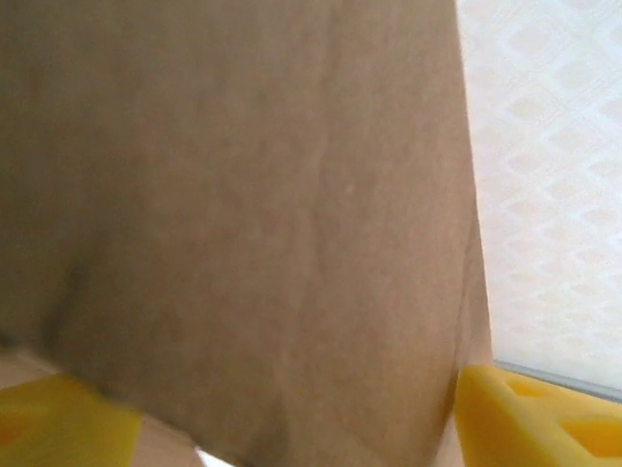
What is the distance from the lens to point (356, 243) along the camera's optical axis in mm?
87

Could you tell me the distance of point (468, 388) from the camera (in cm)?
8.9

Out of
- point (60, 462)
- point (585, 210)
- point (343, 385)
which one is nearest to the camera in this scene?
point (60, 462)

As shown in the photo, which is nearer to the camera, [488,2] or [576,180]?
[488,2]

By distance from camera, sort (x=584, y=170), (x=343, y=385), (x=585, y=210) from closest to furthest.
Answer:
(x=343, y=385) → (x=584, y=170) → (x=585, y=210)

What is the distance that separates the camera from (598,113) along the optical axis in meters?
0.389

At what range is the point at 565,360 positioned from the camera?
682 mm

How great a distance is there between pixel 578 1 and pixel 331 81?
1.147 ft

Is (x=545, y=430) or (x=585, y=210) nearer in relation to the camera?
(x=545, y=430)

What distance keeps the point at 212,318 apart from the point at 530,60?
1.318ft

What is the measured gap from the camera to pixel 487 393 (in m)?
0.081

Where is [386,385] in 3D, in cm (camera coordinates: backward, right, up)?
(-9.6, 1.6, -3.2)

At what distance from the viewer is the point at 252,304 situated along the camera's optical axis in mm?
71

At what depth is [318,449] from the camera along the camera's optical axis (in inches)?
3.28

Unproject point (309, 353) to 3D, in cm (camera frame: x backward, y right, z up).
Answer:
(-8.0, 0.0, -2.1)

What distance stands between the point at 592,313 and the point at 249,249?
63.4 cm

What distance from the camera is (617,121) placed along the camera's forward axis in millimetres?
387

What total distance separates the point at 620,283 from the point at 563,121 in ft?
0.754

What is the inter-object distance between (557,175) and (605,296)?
0.196 m

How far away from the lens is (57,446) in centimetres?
6.3

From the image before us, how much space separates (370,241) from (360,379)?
2.8 centimetres

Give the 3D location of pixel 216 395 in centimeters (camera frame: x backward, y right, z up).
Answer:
(-6.8, -1.4, -2.5)
